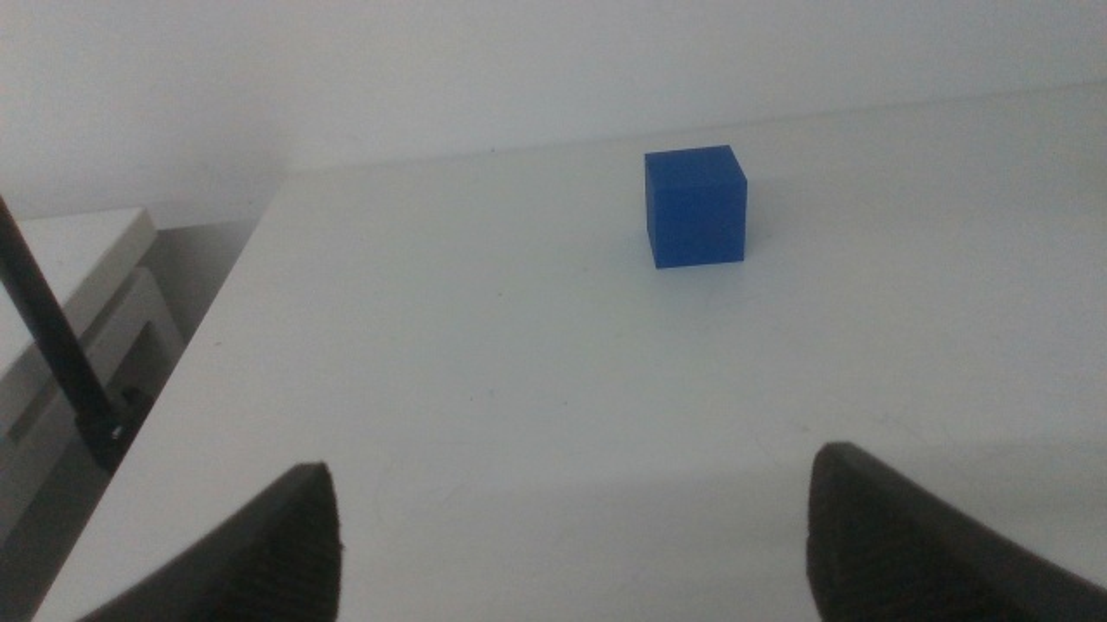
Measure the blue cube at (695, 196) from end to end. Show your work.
Actual size ≈ 6.8 cm
Edges: (691, 148), (702, 263)
Apparent size = √((702 - 691)² + (263 - 148)²) = 116 px
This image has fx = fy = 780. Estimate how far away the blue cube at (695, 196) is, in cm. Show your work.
Depth = focal length × actual size / apparent size = 780 × 6.8 / 116 = 45.7 cm
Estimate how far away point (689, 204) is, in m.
0.421
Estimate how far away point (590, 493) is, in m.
0.314
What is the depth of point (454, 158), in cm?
63.1
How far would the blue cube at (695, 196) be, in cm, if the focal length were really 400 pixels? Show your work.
Depth = focal length × actual size / apparent size = 400 × 6.8 / 116 = 23.4 cm
